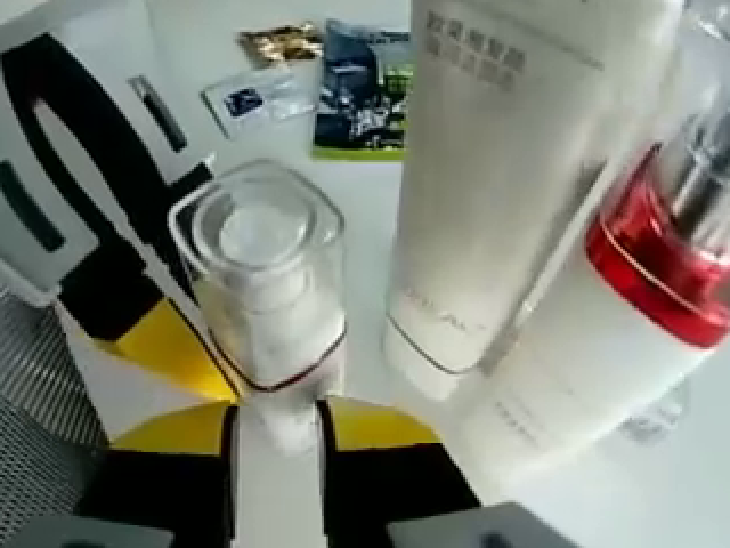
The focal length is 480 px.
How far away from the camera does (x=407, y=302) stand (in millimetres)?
154

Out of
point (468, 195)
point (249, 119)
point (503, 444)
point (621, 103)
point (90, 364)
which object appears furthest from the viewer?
point (249, 119)

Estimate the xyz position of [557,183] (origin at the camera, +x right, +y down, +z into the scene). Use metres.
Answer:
(0.038, -0.016, 0.088)

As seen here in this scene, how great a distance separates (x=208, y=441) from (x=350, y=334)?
0.12m

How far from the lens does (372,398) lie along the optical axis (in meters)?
0.19

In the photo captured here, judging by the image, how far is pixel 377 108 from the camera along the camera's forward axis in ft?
0.95

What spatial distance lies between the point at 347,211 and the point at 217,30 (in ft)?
0.77

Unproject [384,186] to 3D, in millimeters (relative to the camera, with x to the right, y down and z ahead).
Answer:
(11, -47, 255)

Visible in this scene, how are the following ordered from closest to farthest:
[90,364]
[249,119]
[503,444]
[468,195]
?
1. [468,195]
2. [503,444]
3. [90,364]
4. [249,119]

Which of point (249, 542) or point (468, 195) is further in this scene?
point (249, 542)

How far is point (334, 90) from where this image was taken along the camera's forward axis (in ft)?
0.98

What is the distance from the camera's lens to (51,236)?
0.330 ft

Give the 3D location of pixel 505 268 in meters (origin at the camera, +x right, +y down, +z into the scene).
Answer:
(0.034, 0.000, 0.113)

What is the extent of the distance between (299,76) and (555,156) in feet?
0.88

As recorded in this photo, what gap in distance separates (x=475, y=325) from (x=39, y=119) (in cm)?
13.8

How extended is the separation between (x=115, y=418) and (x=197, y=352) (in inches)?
3.14

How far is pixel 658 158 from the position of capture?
0.232 feet

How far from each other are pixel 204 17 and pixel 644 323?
0.43m

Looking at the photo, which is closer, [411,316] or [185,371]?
[185,371]

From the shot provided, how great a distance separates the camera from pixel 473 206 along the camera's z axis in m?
0.11

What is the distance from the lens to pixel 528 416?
129 millimetres

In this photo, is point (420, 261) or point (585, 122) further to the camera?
point (420, 261)

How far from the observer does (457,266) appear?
0.12m
